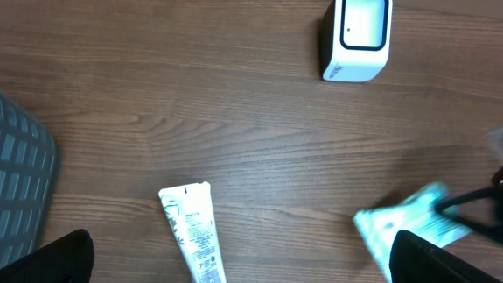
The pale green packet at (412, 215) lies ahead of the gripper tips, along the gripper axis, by 21.5 centimetres.
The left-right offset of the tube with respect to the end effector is 7.1 centimetres to the left.
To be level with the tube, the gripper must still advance 24.2 centimetres.
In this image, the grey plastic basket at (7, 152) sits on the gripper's left.
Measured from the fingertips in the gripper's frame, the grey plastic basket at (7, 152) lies 21.8 centimetres to the left, 5.1 centimetres down and 16.5 centimetres forward.
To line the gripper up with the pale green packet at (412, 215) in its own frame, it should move 22.4 centimetres to the right and 16.8 centimetres down.
